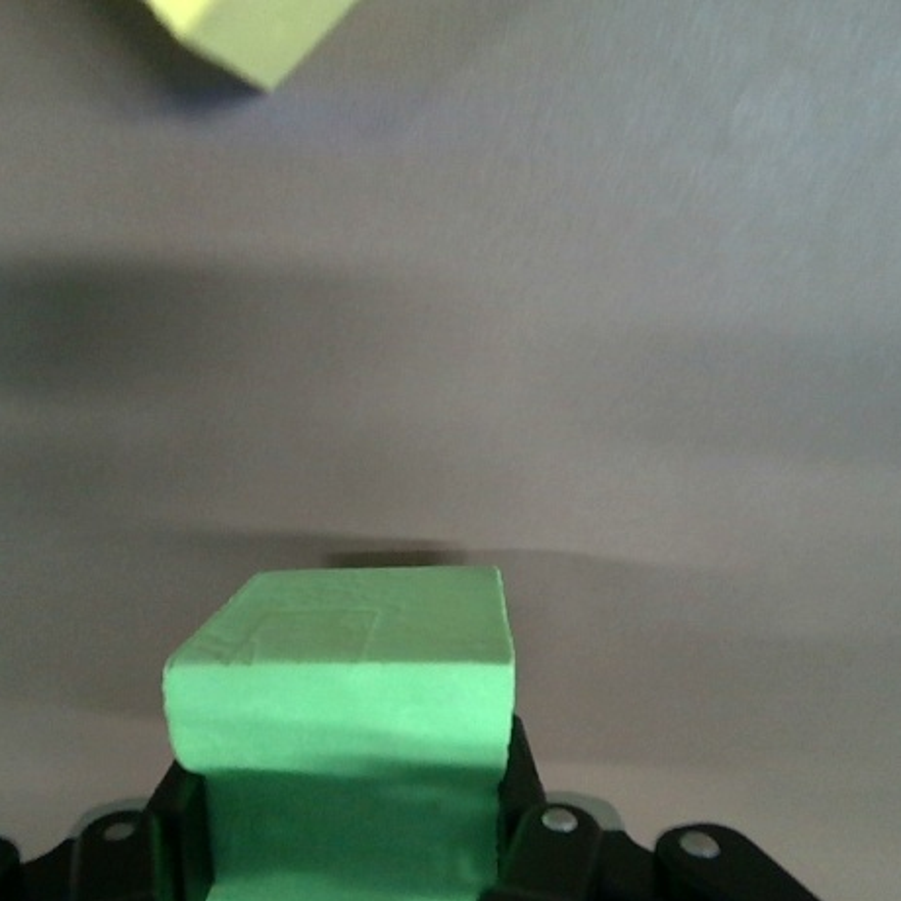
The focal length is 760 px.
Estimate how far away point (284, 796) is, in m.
0.128
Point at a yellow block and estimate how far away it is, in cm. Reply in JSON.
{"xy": [259, 40], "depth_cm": 14.9}
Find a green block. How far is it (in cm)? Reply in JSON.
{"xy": [341, 700], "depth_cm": 12.3}
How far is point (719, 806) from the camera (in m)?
0.224
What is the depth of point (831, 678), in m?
0.209
